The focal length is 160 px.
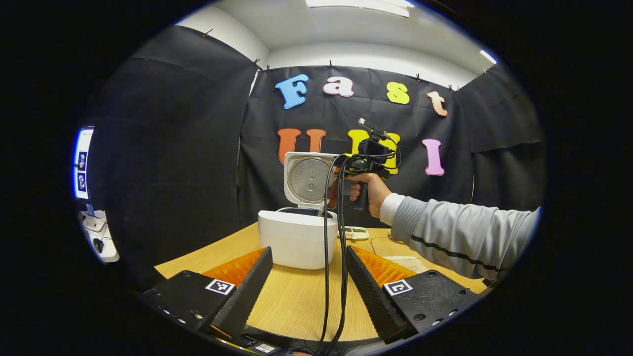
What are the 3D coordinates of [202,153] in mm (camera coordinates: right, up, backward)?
(-611, 170, -682)

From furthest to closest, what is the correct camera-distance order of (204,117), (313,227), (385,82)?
(385,82) > (204,117) > (313,227)

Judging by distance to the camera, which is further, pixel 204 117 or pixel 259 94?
pixel 259 94

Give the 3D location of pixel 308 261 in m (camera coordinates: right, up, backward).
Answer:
(-0.018, -0.236, -0.360)

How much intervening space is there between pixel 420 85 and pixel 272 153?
1.248m

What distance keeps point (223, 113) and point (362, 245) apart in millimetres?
1067

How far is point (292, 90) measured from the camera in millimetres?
918

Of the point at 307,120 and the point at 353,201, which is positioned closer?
the point at 353,201

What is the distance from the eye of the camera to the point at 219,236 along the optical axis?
0.805m

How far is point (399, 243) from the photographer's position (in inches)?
21.64

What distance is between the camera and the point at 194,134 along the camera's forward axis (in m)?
0.605

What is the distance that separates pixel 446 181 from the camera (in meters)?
0.797

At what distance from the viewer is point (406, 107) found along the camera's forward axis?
0.821m

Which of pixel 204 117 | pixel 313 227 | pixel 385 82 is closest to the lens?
pixel 313 227

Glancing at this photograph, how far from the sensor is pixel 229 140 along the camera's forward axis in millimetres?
849

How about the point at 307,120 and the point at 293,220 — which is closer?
the point at 293,220

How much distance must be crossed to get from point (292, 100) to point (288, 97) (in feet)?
0.142

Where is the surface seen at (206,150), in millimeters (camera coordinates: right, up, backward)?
(-601, 195, -703)

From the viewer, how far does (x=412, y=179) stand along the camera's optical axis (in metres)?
0.842

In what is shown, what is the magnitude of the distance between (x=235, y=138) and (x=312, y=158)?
0.635m

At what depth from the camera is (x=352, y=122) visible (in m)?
0.881

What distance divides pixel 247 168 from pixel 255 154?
116 mm

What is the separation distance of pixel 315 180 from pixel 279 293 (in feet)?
1.462
